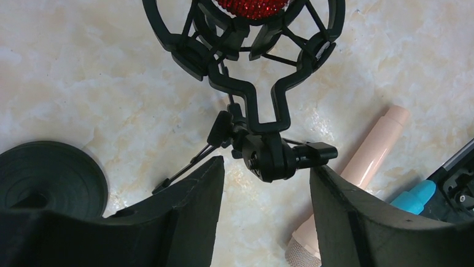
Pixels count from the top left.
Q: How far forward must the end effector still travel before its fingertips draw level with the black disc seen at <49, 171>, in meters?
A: 0.053 m or so.
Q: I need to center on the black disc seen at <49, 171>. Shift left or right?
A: I'd say left.
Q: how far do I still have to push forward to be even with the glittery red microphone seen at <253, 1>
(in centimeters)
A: 2.3 cm from the fingertips.
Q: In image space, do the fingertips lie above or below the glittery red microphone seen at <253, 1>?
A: In the picture, the fingertips are below the glittery red microphone seen at <253, 1>.
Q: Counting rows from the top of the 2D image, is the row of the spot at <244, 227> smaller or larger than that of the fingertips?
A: The row number is larger for the spot at <244, 227>.
